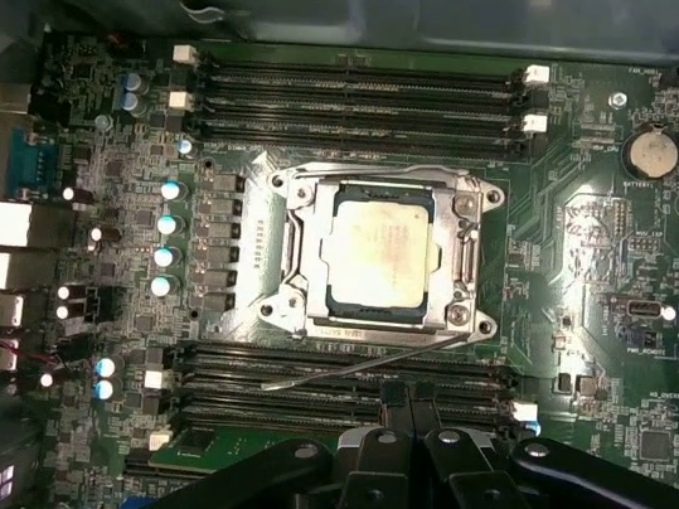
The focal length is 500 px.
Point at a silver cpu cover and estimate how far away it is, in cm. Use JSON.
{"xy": [383, 238], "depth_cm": 20.9}
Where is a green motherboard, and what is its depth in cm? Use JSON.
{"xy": [596, 281], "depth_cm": 21.3}
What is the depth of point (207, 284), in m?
0.213
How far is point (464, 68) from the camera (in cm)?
22.0
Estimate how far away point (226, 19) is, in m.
0.212
